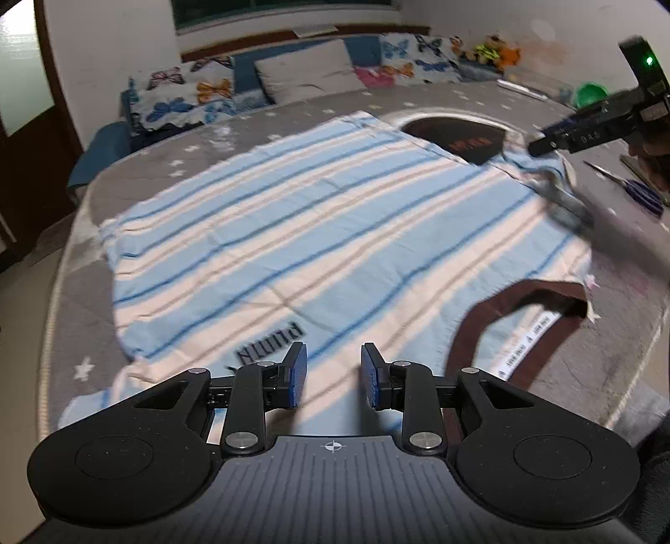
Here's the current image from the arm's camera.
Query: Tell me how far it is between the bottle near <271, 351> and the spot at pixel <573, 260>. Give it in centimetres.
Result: I can't see the bottle here.
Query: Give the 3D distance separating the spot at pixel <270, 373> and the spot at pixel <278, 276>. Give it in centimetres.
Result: 12.9 cm
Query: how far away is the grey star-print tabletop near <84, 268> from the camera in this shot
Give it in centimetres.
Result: That's 26.0 cm.
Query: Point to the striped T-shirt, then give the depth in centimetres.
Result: <318, 234>, 25.7 cm
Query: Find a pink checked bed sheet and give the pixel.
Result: I'd need a view that shows the pink checked bed sheet, and this one doesn't.
